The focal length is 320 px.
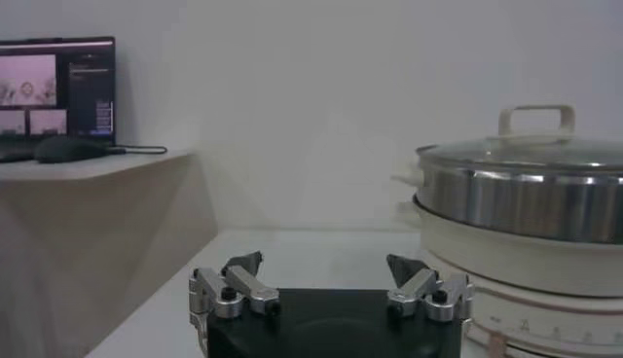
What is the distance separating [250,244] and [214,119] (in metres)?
0.321

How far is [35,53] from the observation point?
30.38 inches

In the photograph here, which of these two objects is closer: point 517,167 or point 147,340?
point 517,167

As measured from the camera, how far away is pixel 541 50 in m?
0.664

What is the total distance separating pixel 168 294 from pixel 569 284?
54.5 cm

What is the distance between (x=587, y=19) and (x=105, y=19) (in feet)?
3.544

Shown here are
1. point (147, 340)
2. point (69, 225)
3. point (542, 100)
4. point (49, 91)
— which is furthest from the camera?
point (69, 225)

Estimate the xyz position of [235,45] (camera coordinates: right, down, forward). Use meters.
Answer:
(-0.184, -0.318, 0.753)

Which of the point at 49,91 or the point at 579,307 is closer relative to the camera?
the point at 579,307

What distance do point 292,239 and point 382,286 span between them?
0.841 feet

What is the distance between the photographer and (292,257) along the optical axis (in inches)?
24.83

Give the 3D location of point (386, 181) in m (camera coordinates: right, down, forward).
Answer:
(0.173, 0.003, 0.751)

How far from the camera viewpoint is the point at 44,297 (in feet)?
3.010

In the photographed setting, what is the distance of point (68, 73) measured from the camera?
30.10 inches

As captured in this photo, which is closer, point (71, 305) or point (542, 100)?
point (542, 100)

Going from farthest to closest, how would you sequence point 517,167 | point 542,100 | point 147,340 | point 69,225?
point 69,225 > point 542,100 > point 147,340 > point 517,167

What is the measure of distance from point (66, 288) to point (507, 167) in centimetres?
112.0

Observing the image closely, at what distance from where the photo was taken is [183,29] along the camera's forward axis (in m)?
0.763

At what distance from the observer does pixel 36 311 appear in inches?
36.52

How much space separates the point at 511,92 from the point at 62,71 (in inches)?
40.90

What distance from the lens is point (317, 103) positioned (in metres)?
0.747

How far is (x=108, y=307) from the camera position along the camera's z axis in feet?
2.962

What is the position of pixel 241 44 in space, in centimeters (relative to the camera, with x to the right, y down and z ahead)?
(-16.7, -32.0, 75.0)
